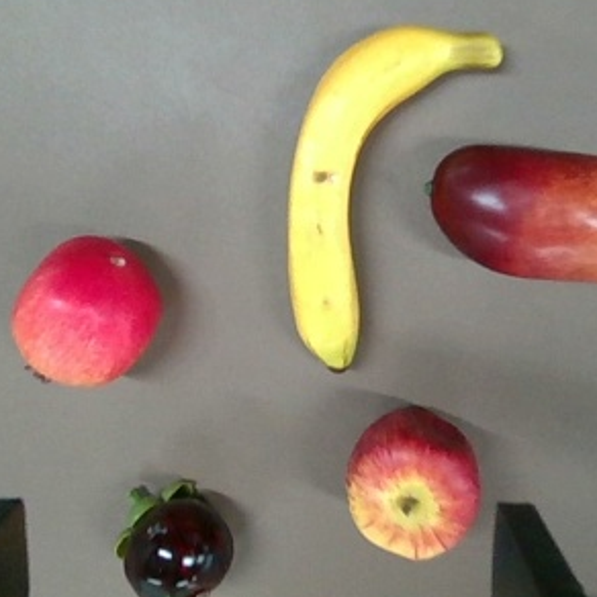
the on-screen vertical direction for getting the apple to the red fruit at (88, 309) is up
from the camera's view, the apple is, relative to the red fruit at (88, 309), on the right.
Carrying the red fruit at (88, 309) to the banana means a horizontal move to the right in the frame.
Along the image's vertical axis, the banana is displaced from the red fruit at (88, 309) in this direction: up.
